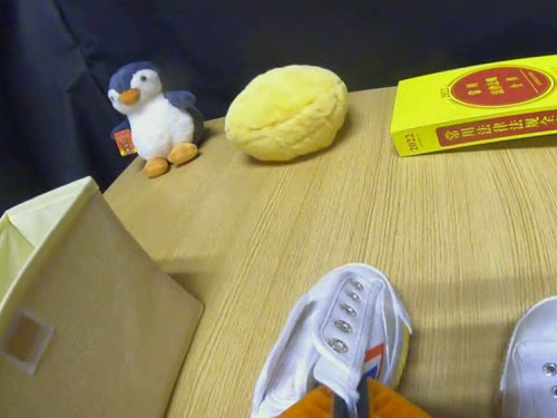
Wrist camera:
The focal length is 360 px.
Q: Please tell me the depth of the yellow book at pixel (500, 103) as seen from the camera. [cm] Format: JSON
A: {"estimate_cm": 32.8}
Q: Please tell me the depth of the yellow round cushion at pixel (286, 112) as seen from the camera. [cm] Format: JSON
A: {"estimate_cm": 42.9}
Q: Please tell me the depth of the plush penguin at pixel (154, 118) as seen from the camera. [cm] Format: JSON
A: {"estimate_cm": 58.9}
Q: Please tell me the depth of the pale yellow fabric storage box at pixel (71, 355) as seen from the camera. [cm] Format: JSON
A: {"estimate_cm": 19.4}
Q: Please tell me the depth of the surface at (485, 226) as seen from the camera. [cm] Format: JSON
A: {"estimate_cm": 27.6}
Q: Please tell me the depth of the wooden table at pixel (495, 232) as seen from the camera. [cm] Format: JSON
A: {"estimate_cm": 26.7}
